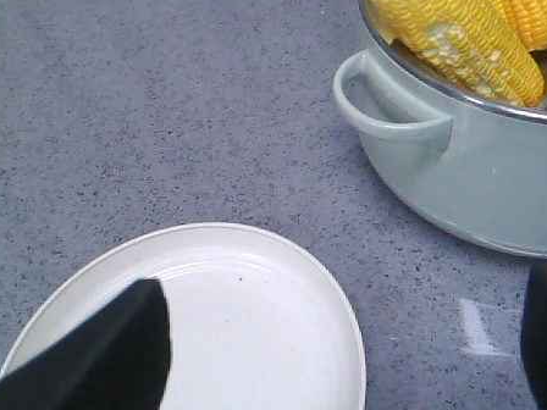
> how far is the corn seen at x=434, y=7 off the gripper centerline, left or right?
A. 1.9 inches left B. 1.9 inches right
B
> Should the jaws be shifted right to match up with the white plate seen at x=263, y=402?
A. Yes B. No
B
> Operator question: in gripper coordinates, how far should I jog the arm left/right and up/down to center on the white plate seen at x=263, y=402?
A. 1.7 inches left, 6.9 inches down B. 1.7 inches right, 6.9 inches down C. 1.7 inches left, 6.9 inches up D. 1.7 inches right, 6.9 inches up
A
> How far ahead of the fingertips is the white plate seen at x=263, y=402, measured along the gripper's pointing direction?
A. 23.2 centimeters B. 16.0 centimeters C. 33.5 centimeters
B
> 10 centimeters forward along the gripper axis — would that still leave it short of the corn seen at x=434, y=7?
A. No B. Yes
B
